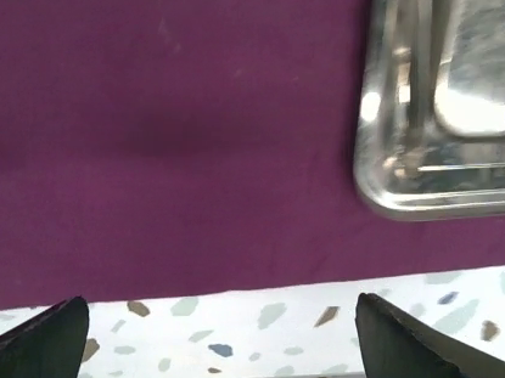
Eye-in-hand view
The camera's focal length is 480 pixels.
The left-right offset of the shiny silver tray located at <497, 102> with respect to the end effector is 12.6 cm right.
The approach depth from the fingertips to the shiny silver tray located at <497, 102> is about 10.9 cm.
